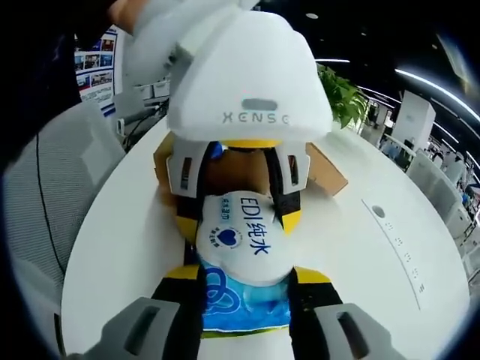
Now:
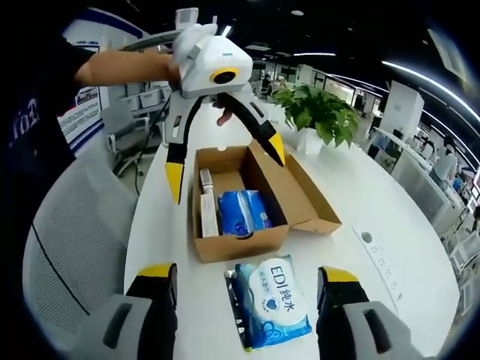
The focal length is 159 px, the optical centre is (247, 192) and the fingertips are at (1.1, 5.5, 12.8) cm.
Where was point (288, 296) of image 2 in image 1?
[260, 232]
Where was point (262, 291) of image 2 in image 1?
[217, 217]
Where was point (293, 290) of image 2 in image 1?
[270, 226]
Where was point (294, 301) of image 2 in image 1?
[269, 242]
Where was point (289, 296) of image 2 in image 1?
[261, 233]
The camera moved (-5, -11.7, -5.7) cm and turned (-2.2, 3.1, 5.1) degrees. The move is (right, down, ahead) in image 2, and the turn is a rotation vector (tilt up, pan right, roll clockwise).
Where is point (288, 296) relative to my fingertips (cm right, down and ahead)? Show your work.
Same point in image 1: (260, 232)
Lens distortion: too large to triangulate
Depth by eye ≈ 18.1 cm
Right of the camera ≈ 5.7 cm
Down from the camera ≈ 14.5 cm
Offset = (right, down, depth) − fingertips = (5.7, 14.5, 18.1) − (1.1, 5.5, 12.8) = (4.6, 9.0, 5.3) cm
Between the fingers? no
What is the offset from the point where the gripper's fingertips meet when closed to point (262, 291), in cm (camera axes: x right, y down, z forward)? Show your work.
Same point in image 1: (217, 217)
Lens distortion: too large to triangulate
Depth by eye ≈ 18.7 cm
Right of the camera ≈ 2.0 cm
Down from the camera ≈ 13.6 cm
Offset = (right, down, depth) − fingertips = (2.0, 13.6, 18.7) − (1.1, 5.5, 12.8) = (0.9, 8.1, 5.9) cm
Between the fingers? no
